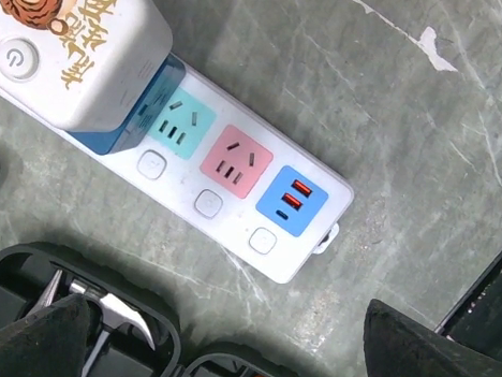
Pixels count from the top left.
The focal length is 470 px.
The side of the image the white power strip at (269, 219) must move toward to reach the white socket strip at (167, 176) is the left.
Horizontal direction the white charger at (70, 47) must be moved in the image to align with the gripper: right.
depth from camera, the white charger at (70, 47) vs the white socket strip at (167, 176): closer
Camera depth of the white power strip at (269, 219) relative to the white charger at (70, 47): farther.
